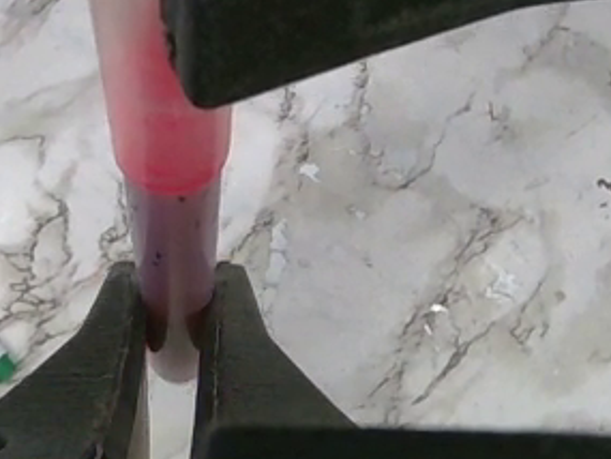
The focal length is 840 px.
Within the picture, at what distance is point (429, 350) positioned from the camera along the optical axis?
35.3 cm

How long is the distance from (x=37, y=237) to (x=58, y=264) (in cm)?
1.4

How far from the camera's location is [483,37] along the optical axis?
37.0 centimetres

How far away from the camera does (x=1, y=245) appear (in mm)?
317

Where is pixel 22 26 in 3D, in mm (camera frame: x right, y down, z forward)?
(-114, -81, 325)

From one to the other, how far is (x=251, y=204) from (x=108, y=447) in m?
0.269

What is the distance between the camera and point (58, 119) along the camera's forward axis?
0.325m

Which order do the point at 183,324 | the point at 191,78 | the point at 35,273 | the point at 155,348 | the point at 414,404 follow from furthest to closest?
the point at 414,404
the point at 35,273
the point at 183,324
the point at 155,348
the point at 191,78

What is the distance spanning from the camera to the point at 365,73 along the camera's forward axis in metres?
0.357

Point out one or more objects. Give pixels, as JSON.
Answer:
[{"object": "slim pink pen", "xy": [155, 80]}]

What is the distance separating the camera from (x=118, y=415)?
0.083 m

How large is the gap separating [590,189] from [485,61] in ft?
0.235

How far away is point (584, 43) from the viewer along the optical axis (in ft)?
1.248

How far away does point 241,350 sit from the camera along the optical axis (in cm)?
10.3

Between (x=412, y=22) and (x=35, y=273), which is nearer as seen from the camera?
(x=412, y=22)

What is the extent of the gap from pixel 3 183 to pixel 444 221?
0.592 feet

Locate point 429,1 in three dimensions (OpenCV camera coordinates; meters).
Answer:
(0.011, -0.021, 0.078)

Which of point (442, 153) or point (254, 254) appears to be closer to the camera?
point (254, 254)
